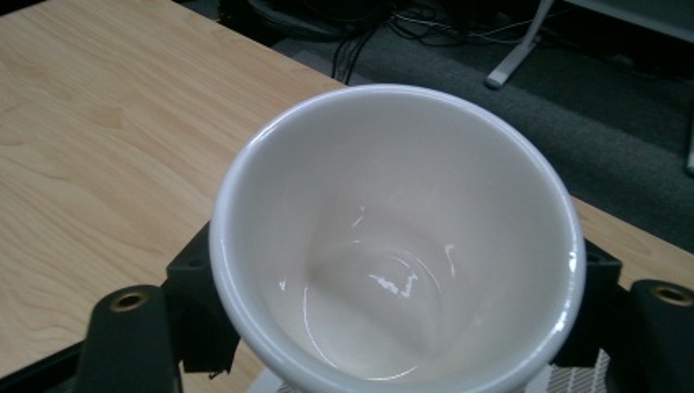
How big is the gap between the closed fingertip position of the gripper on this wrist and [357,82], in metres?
1.443

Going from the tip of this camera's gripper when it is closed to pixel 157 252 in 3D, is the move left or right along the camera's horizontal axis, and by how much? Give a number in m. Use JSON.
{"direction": "left", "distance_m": 0.144}

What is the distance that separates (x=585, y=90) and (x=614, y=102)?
0.407 ft

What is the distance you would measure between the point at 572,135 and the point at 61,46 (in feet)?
5.081

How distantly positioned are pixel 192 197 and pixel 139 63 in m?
0.199

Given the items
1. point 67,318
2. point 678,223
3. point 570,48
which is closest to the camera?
point 67,318

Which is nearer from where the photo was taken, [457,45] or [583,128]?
[583,128]

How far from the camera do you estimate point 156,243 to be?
10.19 inches

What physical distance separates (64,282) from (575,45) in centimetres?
215.9

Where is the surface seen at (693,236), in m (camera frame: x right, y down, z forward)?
(1.117, 0.130, 1.141)

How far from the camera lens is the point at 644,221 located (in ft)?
3.815

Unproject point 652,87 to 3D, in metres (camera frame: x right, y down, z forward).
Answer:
(1.388, -0.493, 1.603)

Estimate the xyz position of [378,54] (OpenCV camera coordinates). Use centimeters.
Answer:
(14.6, -63.4, 159.4)

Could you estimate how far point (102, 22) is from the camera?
41.9 centimetres

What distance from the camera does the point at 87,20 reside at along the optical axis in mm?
420

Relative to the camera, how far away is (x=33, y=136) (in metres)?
0.309

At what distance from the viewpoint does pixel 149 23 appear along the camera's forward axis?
425 millimetres

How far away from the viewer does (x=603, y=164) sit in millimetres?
1296

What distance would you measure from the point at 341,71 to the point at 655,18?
110.2cm

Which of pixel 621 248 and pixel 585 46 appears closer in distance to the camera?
pixel 621 248

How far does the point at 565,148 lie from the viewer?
4.362 feet

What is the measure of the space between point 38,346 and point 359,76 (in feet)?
4.716

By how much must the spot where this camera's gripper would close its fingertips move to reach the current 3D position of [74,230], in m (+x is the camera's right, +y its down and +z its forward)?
(-0.209, 0.018, 0.147)

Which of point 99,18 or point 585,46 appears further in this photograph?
point 585,46

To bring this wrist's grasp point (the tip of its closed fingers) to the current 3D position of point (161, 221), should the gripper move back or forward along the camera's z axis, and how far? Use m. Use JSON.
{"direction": "forward", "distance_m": 0.157}

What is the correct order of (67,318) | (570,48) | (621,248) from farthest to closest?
(570,48), (621,248), (67,318)

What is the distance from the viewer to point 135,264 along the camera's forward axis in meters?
0.248
